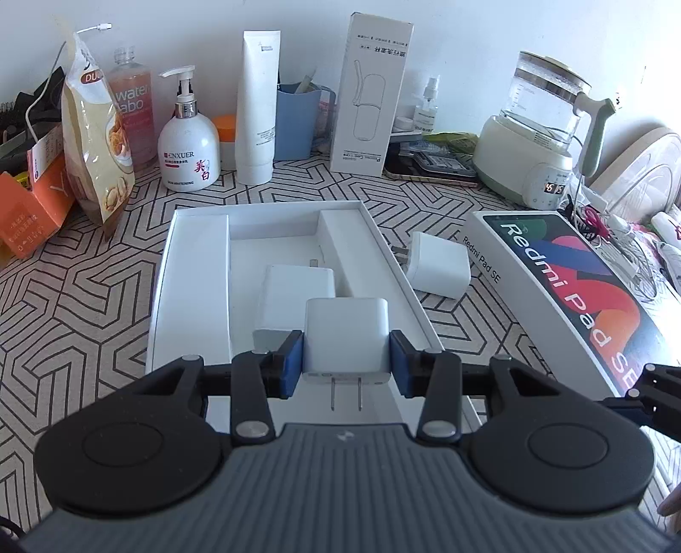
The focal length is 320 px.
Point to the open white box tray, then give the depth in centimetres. (x=191, y=272), 20.1 cm
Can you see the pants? No
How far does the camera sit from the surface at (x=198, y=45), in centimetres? 31.7 cm
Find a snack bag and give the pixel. (x=97, y=141)
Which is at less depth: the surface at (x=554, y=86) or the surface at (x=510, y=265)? The surface at (x=510, y=265)
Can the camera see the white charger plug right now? Yes
